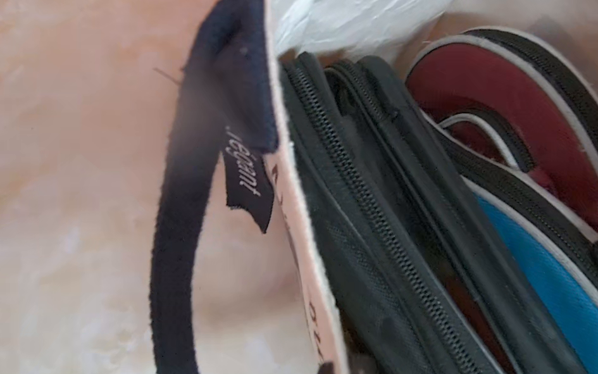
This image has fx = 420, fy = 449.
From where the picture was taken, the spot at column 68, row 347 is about 11.6 in away.
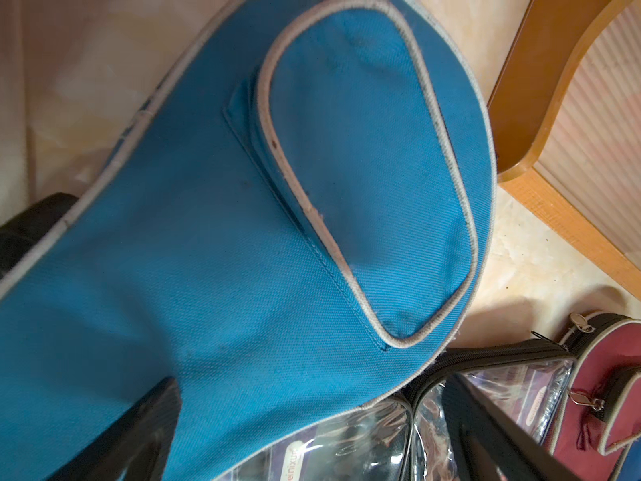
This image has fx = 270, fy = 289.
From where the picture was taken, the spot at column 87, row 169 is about 4.3 in away.
